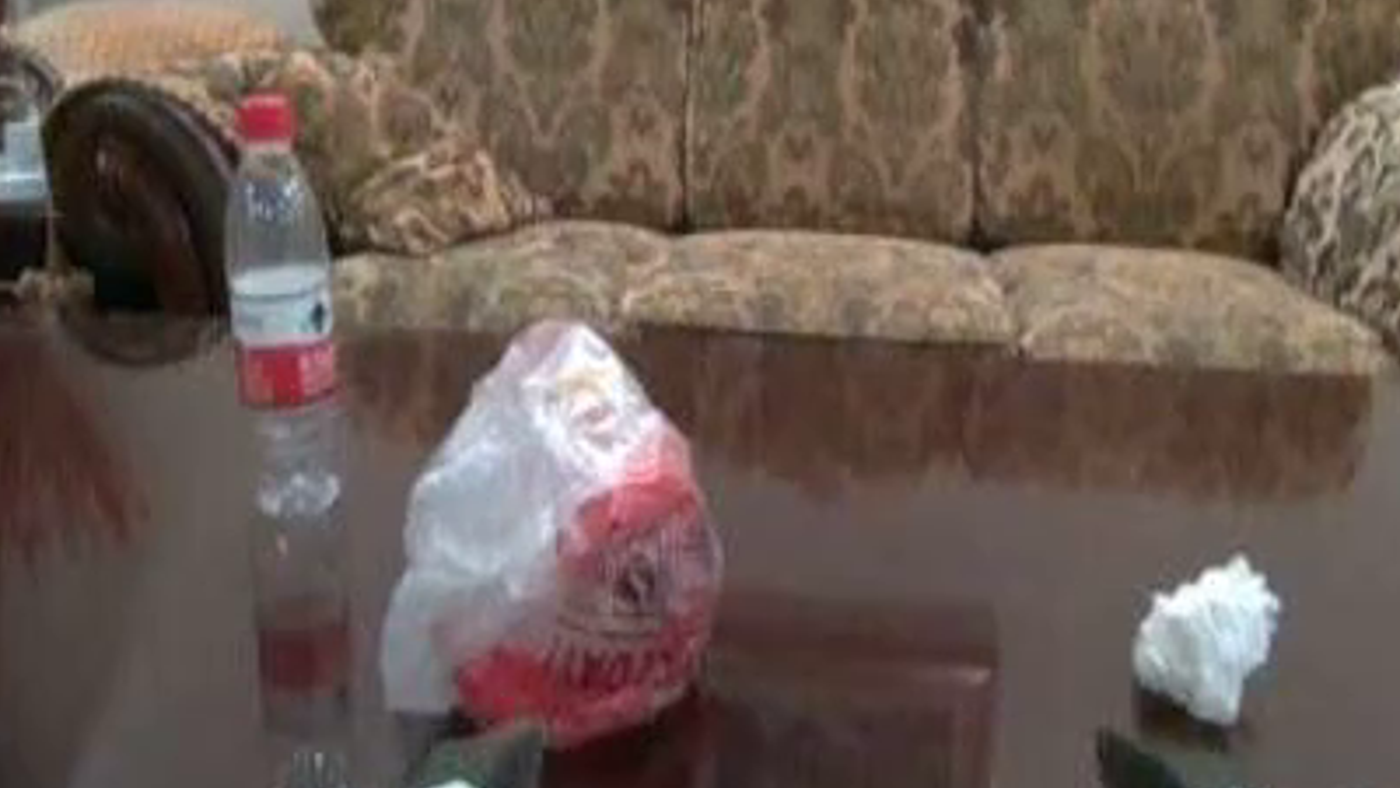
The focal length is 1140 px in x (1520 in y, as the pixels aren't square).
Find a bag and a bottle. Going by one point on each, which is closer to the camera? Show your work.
Bag: pixel (565, 555), depth ≈ 48.2 cm
Bottle: pixel (274, 236), depth ≈ 73.7 cm
Comparison: 48.2 < 73.7
Answer: bag
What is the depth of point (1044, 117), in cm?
205.3
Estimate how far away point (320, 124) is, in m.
1.803
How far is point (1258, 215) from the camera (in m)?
2.012
